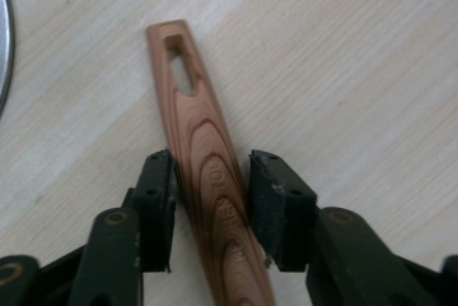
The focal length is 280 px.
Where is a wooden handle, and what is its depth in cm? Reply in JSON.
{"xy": [205, 158], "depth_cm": 9.8}
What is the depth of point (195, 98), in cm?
10.4
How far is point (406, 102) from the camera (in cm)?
11.5
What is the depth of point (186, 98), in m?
0.105
